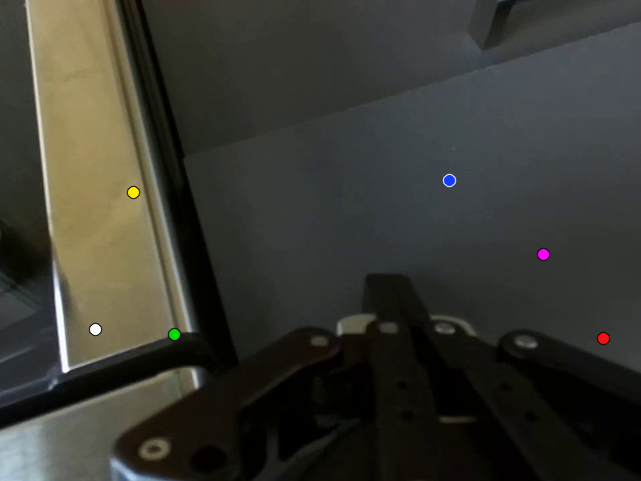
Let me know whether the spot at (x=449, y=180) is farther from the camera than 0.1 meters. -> Yes
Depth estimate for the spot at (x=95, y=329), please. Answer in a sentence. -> The depth at the spot at (x=95, y=329) is 0.143 meters.
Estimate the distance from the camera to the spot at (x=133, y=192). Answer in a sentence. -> In this image, the depth of the spot at (x=133, y=192) is roughly 0.168 meters.
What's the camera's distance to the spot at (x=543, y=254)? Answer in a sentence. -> Looking through the camera, the spot at (x=543, y=254) is about 0.184 meters away.
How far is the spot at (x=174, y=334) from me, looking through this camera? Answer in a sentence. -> The camera is separated from the spot at (x=174, y=334) by 0.142 meters.
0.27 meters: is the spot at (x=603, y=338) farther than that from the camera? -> No
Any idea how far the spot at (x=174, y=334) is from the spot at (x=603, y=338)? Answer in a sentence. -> The straight-line distance between the spot at (x=174, y=334) and the spot at (x=603, y=338) is 0.139 meters.
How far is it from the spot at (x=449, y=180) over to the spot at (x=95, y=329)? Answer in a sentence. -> The spot at (x=449, y=180) and the spot at (x=95, y=329) are 0.141 meters apart.
